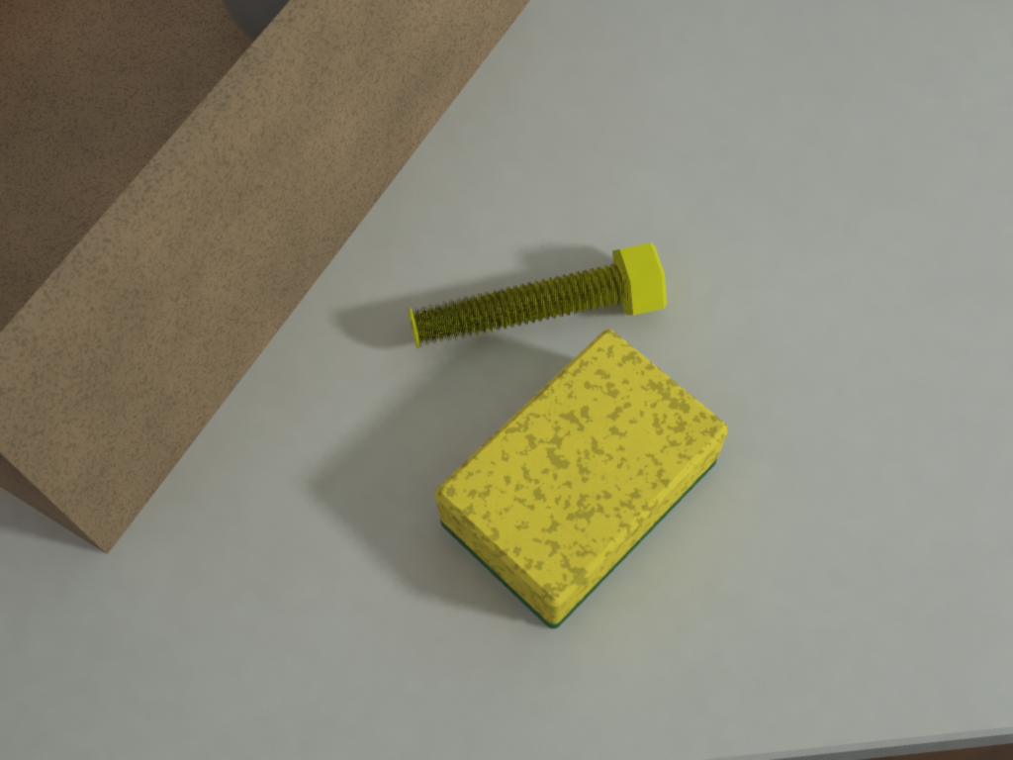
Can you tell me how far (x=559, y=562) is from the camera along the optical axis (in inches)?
15.17

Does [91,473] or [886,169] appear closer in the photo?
[91,473]

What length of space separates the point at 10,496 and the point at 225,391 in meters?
0.084

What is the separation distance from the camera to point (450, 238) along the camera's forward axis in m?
0.476

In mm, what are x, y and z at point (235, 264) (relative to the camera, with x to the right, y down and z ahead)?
(-91, -39, 406)

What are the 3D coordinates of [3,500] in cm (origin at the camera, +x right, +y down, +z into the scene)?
(-18.0, 4.3, 43.2)

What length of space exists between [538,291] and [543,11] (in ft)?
0.499

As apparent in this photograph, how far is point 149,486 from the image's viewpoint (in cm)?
42.6

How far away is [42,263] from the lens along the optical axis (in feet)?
1.544

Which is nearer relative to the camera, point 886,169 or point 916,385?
point 916,385

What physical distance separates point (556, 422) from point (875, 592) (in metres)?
0.125

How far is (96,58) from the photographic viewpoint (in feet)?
1.687

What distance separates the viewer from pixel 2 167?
0.491 metres

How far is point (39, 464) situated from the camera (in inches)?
14.05

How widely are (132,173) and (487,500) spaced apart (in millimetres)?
212

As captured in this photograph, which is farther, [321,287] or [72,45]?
[72,45]

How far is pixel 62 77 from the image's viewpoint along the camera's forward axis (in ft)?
1.673
